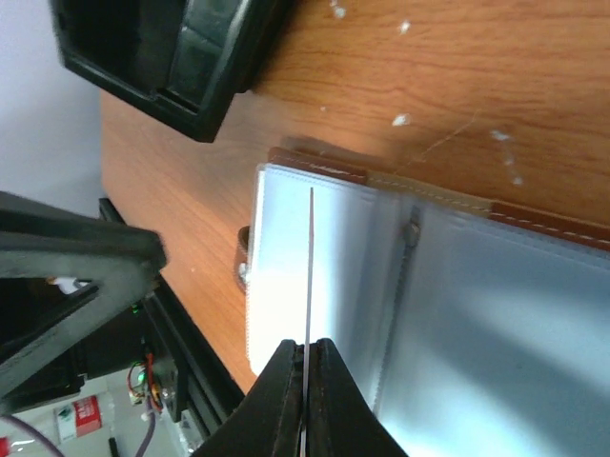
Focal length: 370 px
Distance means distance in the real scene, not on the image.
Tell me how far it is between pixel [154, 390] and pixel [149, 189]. about 20.0 cm
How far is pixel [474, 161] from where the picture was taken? about 9.8 cm
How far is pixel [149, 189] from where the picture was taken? about 34.5 cm
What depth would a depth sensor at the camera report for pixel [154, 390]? about 37.1 cm
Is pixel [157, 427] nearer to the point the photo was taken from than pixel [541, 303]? no
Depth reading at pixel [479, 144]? about 9.6 cm
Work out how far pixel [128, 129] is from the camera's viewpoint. about 38.6 cm
